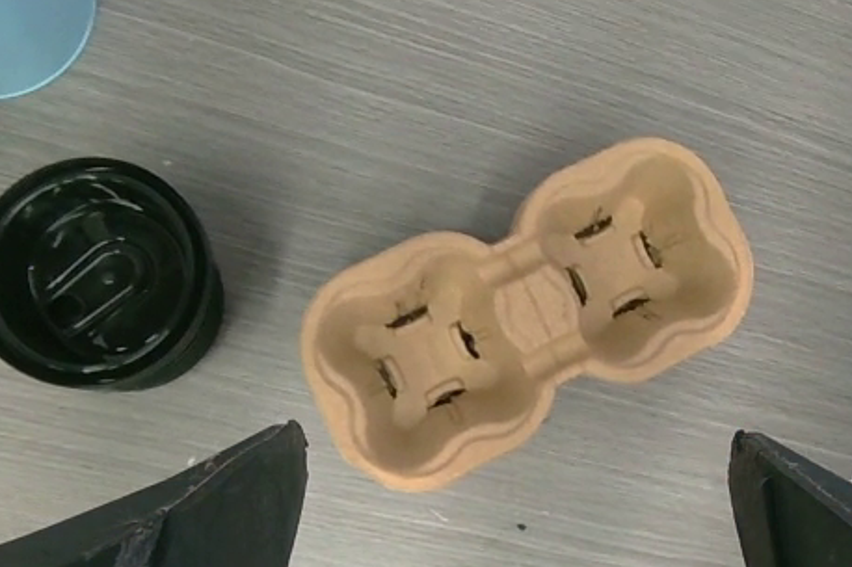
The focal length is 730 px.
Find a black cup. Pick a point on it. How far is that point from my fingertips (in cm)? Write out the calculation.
Where the fingertips would meet: pixel (513, 446), depth ≈ 14.9 cm
Black cup: pixel (92, 285), depth ≈ 28.9 cm
Forward = object depth - fingertip depth = 28.9 - 14.9 = 14.0 cm
Right of the fingertips ≈ -17.2 cm
Down from the fingertips ≈ -4.7 cm
Straight-line distance = √(forward² + right² + down²) = √(14.0² + (-17.2)² + (-4.7)²) = 22.7 cm
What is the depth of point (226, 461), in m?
0.12
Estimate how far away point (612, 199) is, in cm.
36.3
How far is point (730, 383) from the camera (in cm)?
42.9
